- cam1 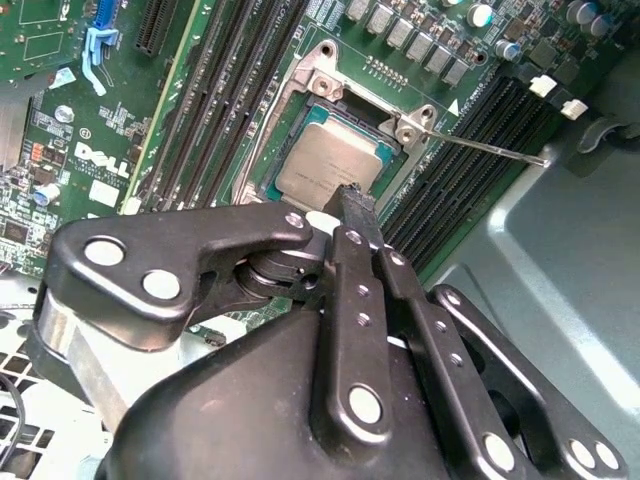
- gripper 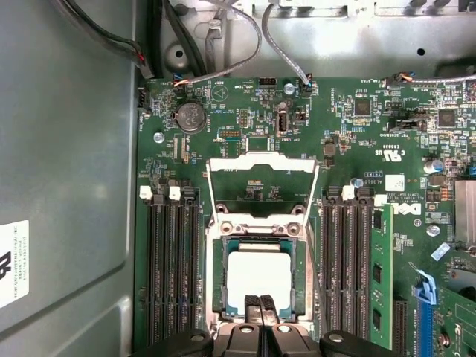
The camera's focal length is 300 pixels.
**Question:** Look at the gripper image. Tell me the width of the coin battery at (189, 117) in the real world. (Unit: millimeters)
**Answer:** ~23 millimeters

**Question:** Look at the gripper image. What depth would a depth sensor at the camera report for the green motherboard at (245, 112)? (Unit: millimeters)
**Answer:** ~213 millimeters

